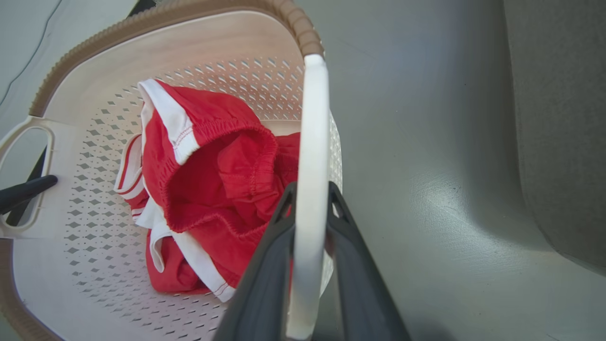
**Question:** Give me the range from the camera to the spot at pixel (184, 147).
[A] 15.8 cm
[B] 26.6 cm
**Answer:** [A]

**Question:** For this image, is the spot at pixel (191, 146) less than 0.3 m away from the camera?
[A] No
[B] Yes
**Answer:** [B]

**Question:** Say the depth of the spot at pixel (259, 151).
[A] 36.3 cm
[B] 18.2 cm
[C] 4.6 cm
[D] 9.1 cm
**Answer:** [B]

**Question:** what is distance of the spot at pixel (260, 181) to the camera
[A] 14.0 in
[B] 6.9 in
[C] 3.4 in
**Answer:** [B]

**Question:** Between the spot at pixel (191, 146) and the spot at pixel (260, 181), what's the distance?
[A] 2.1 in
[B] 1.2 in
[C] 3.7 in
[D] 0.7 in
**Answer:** [A]

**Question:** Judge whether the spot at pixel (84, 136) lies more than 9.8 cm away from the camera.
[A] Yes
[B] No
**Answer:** [A]

